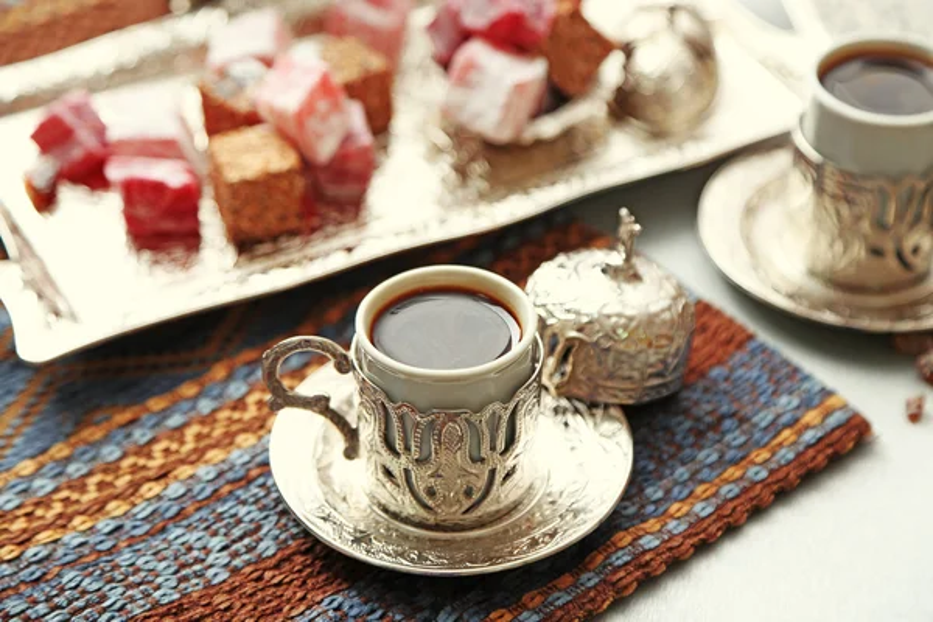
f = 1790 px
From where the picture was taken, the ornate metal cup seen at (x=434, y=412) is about 564 millimetres away.
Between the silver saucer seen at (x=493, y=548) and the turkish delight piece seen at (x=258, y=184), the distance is 199 millimetres.
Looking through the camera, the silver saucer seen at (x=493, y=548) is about 585 millimetres away.
